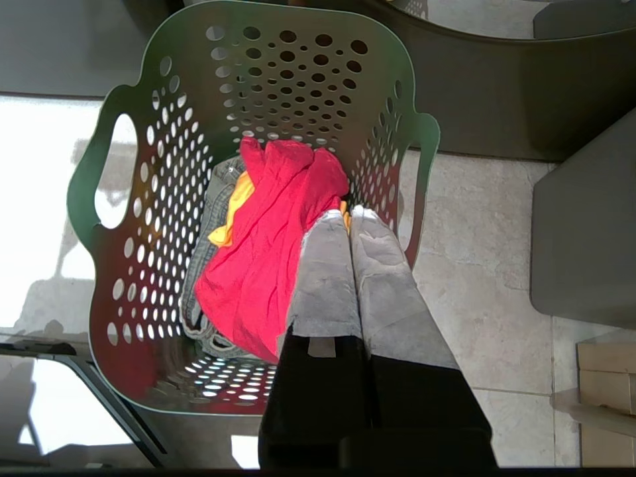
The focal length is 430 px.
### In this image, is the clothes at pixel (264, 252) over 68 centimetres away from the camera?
No.

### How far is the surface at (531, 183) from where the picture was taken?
76.1 centimetres.

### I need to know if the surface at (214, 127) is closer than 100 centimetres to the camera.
Yes.

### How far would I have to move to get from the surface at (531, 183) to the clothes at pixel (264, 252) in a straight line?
51.9 centimetres.

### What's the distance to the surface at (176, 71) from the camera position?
46.7 centimetres.

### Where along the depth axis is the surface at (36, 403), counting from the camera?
38.9 centimetres.

